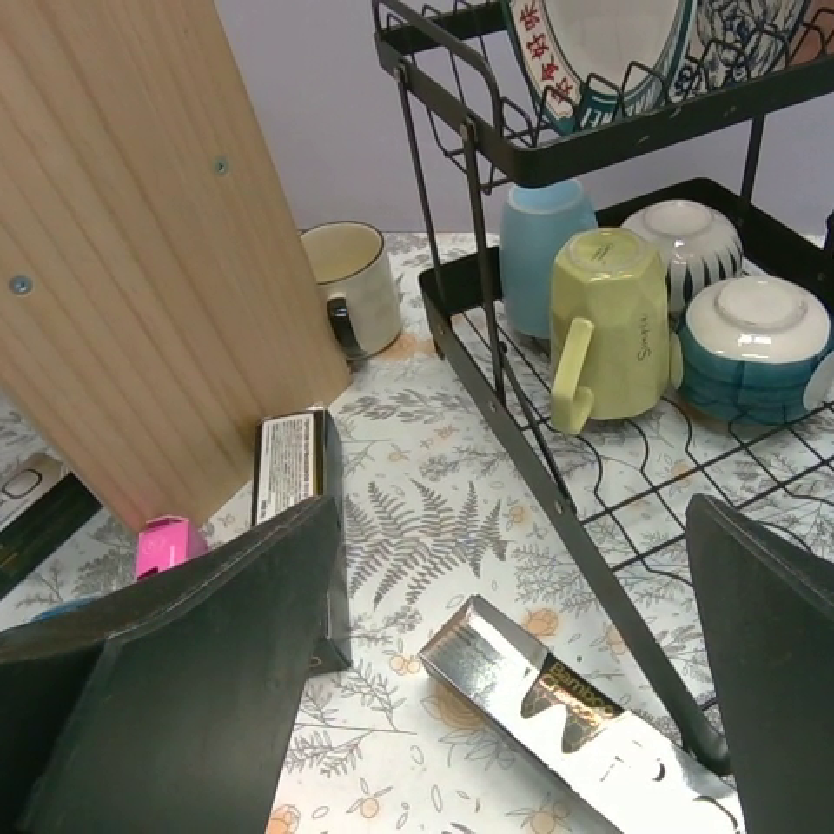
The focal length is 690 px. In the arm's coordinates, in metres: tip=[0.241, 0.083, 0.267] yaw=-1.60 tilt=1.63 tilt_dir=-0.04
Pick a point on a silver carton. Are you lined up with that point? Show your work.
Silver carton: pixel (615, 763)
Spot straight below the gripper: (565, 800)
Error right in the picture ≈ 0.024 m
Error up in the picture ≈ 0.014 m
Picture right, in the arm's axes = (cos(yaw), sin(yaw)) = (cos(-1.60), sin(-1.60)) = (-0.029, -1.000)
Picture up, in the arm's axes = (-sin(yaw), cos(yaw)) = (1.000, -0.029)
Move = error right × picture right + error up × picture up = 0.024 × (-0.029, -1.000) + 0.014 × (1.000, -0.029) = (0.013, -0.024) m
New position = tip + move = (0.241, 0.083) + (0.013, -0.024) = (0.254, 0.059) m
Length of the move = √(0.013² + (-0.024)²) = 0.027 m
Lined up (within 0.02 m)? 0.027 ≥ 0.02, so no
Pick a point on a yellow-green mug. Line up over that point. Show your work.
Yellow-green mug: pixel (612, 346)
Spot straight below the gripper: (565, 800)
Error right in the picture ≈ 0.043 m
Error up in the picture ≈ 0.242 m
Picture right, in the arm's axes = (cos(yaw), sin(yaw)) = (cos(-1.60), sin(-1.60)) = (-0.029, -1.000)
Picture up, in the arm's axes = (-sin(yaw), cos(yaw)) = (1.000, -0.029)
Move = error right × picture right + error up × picture up = 0.043 × (-0.029, -1.000) + 0.242 × (1.000, -0.029) = (0.241, -0.050) m
New position = tip + move = (0.241, 0.083) + (0.241, -0.050) = (0.482, 0.033) m
Length of the move = √(0.241² + (-0.050)²) = 0.246 m
Already lined up (within 0.02 m)? 0.246 ≥ 0.02, so no
